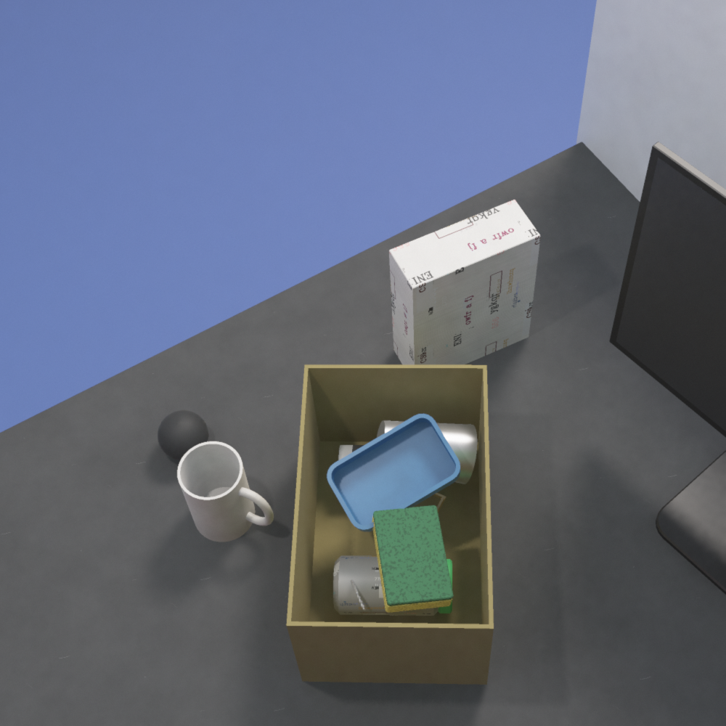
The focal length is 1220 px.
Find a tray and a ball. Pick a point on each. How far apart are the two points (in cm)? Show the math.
Tray: pixel (394, 470), depth ~ 132.4 cm
Ball: pixel (181, 433), depth ~ 143.1 cm
Offset in the image plane ~ 25.0 cm
Depth offset = 143.1 - 132.4 = 10.7 cm
Total distance = sqrt(offset in the image plane**2 + depth offset**2) = sqrt(25.0**2 + 10.7**2) = 27.2 cm
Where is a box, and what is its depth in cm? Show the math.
Pixel: (465, 288)
Edges: (393, 320), (536, 262)
Size in the image = sqrt((536 - 393)**2 + (320 - 262)**2) = 154 px
Real size ~ 18.5 cm
Depth = focal length * real size / size in the image = 1220 * 18.5 / 154 = 146.6 cm
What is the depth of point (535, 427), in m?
1.479
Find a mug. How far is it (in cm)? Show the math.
Pixel: (213, 479)
Edges: (187, 504), (246, 478)
Size in the image = sqrt((246 - 187)**2 + (504 - 478)**2) = 64 px
Real size ~ 7.1 cm
Depth = focal length * real size / size in the image = 1220 * 7.1 / 64 = 135.3 cm
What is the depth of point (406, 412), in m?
1.414
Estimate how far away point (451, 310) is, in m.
1.416
